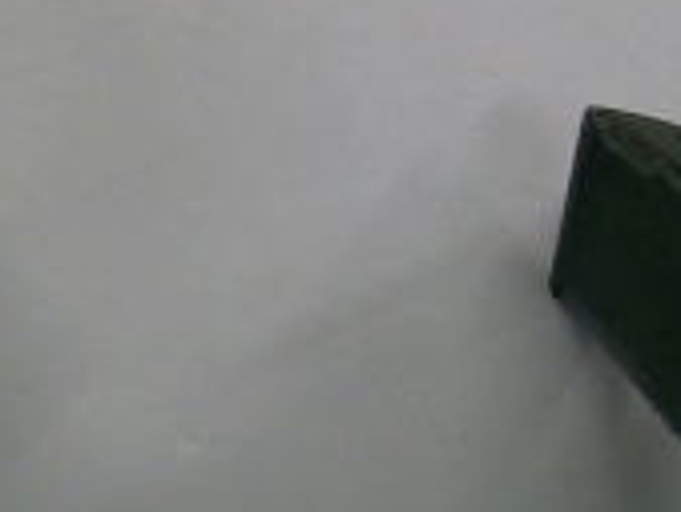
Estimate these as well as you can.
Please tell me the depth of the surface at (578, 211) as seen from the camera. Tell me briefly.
Approximately 95 millimetres.

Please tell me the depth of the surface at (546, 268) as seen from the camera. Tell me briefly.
Approximately 114 millimetres.

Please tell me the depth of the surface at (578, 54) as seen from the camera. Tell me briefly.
Approximately 126 millimetres.

